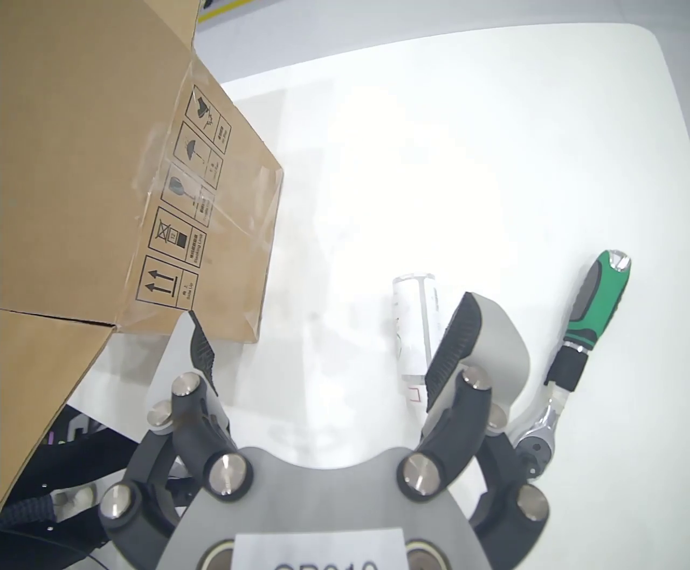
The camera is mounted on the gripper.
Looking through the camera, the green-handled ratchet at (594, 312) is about 19.6 centimetres away.
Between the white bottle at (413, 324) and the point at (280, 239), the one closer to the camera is the white bottle at (413, 324).
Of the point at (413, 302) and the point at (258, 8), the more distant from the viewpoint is the point at (258, 8).
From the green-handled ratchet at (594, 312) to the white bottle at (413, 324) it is 14.4 centimetres.
